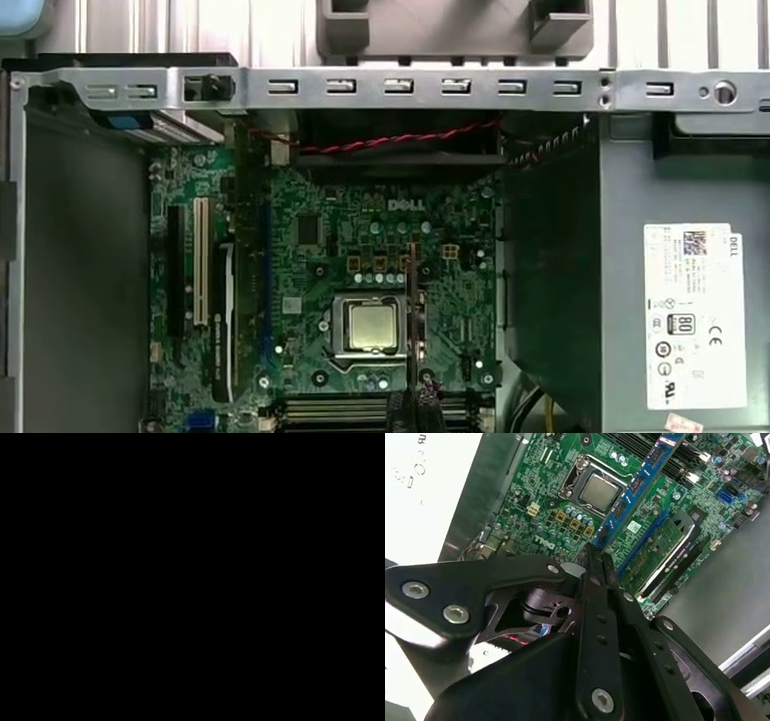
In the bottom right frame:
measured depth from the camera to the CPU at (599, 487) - 0.303 meters
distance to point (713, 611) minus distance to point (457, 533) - 0.071 meters
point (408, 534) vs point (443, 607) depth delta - 0.114 meters
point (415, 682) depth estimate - 0.069 meters
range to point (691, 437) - 0.277 meters
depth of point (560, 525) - 0.332 meters
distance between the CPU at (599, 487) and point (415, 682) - 0.272 meters
